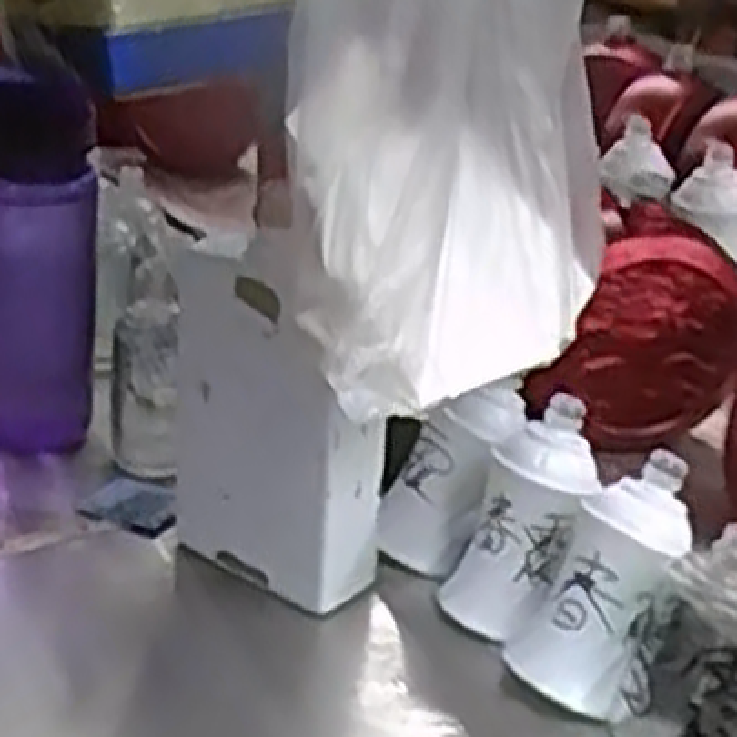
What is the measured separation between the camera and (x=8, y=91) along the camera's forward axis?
77.5 centimetres

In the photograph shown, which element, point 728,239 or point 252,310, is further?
point 728,239

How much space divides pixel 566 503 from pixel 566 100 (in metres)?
0.197

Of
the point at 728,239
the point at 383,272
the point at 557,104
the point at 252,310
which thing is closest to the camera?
the point at 383,272

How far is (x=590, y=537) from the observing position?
2.182 feet

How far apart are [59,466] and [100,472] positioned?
26 millimetres

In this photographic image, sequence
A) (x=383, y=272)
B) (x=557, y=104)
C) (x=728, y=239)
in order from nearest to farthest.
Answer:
(x=383, y=272) → (x=557, y=104) → (x=728, y=239)

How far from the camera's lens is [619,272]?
78.8cm

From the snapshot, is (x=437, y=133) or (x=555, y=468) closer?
(x=437, y=133)

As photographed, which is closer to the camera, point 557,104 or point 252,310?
point 557,104

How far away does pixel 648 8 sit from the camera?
6.956 ft

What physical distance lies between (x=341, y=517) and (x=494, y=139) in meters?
0.220

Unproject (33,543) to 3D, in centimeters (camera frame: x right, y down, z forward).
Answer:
(-18.1, 9.4, 76.6)

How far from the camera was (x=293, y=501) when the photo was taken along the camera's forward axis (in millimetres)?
712

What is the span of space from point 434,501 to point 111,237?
33.1 centimetres

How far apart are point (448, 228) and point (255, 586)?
0.257m

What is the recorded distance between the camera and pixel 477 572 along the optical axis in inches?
28.30

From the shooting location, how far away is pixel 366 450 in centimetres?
69.2

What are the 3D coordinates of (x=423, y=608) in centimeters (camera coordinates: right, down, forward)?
(2.8, 12.3, 74.4)

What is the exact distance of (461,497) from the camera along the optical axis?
729 mm

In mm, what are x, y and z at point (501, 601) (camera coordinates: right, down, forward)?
(64, 113, 705)

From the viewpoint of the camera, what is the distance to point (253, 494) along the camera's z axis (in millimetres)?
739

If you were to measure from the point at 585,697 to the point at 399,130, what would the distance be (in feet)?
0.900
